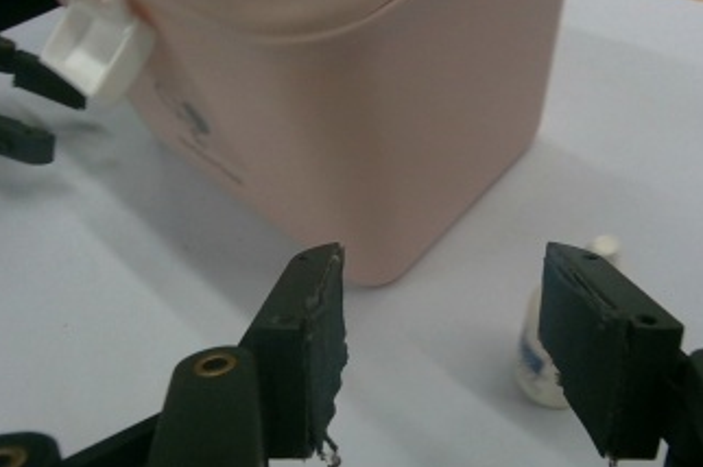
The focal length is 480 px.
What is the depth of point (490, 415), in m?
0.183
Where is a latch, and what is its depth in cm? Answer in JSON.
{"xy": [99, 44], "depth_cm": 17.0}
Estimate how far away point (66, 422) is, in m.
0.199
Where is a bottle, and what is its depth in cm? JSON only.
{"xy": [531, 363], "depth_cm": 16.6}
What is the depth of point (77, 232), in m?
0.264
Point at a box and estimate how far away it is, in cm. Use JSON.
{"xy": [378, 110], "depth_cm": 14.6}
